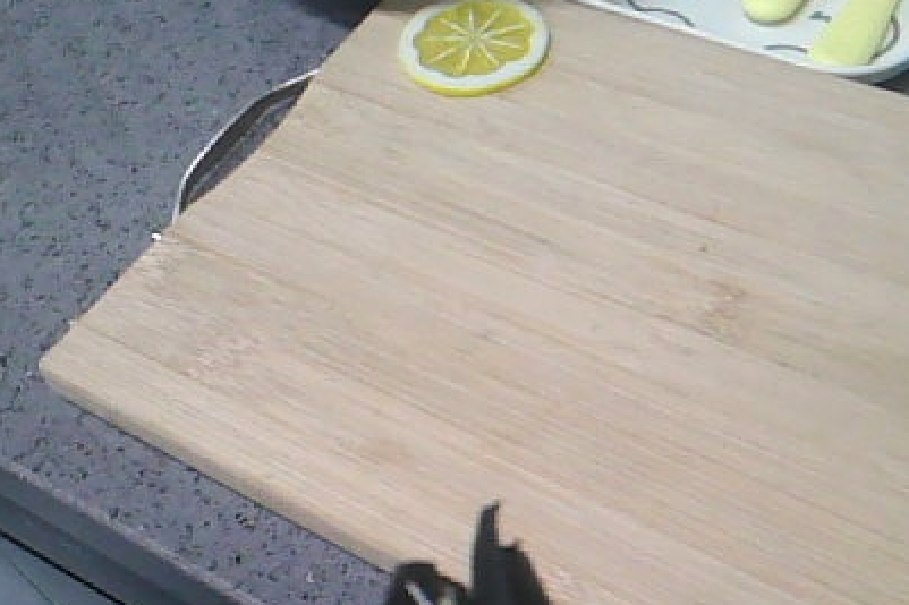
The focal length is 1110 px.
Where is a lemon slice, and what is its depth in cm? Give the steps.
Location: (474, 46)
Opposite edges: (403, 63), (548, 26)
Size in the image = √((548 − 403)² + (63 − 26)²) = 150 px
Actual size ≈ 5.8 cm
Distance = focal length × actual size ÷ size in the image = 1110 × 5.8 ÷ 150 = 42.9 cm
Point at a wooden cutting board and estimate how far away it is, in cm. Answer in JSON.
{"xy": [796, 354], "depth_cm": 33.6}
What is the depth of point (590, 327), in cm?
35.0
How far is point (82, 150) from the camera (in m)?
0.448
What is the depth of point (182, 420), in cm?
34.7
